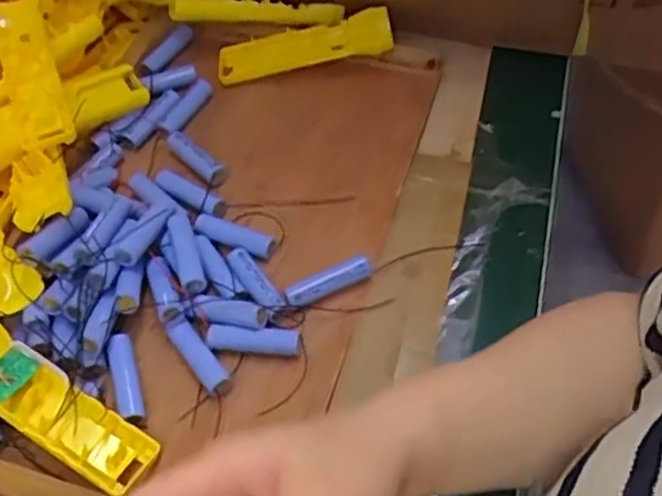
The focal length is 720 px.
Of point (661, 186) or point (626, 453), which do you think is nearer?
point (626, 453)

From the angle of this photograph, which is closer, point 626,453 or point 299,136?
point 626,453

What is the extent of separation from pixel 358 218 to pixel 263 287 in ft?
0.354

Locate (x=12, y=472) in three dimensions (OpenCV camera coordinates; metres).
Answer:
(-0.203, 0.144, 0.461)

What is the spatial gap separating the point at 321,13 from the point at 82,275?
341 millimetres

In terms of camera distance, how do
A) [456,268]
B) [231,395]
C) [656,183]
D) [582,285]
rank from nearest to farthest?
[231,395], [456,268], [656,183], [582,285]

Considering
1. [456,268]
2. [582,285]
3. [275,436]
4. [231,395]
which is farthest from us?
[582,285]

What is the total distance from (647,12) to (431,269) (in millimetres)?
289

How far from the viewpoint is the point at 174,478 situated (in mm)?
273

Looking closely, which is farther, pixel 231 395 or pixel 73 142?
pixel 73 142

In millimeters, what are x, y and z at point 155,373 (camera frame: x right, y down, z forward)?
(-126, 90, 516)

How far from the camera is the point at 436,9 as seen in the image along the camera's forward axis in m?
0.663

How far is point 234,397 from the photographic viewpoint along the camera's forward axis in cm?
49.8

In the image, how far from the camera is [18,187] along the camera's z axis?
528 millimetres

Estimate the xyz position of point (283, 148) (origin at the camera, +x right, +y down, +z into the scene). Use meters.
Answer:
(-0.043, -0.091, 0.662)

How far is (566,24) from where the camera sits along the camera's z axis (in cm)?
65.3

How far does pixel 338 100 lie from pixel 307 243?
0.152m

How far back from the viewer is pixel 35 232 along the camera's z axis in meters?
0.514

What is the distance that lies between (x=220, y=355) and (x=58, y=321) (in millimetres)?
120

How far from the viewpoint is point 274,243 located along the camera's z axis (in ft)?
1.831

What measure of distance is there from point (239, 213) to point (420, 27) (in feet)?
0.882

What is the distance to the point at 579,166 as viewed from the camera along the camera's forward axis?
121.3 cm

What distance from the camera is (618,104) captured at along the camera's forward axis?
106.3 centimetres
